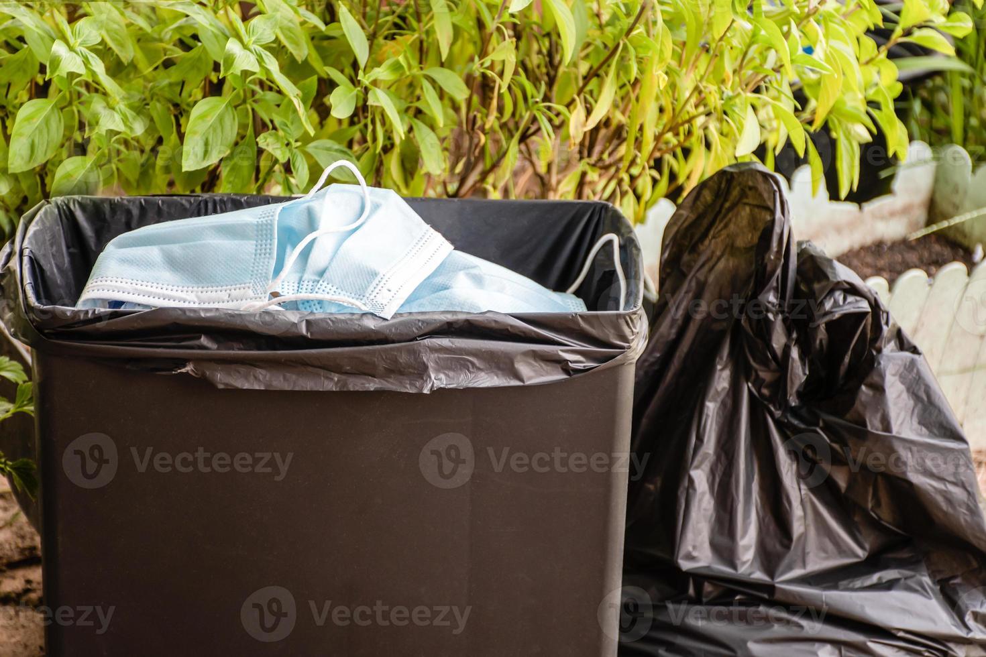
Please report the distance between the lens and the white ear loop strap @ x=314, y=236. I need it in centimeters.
Estimated at 61.0 centimeters.
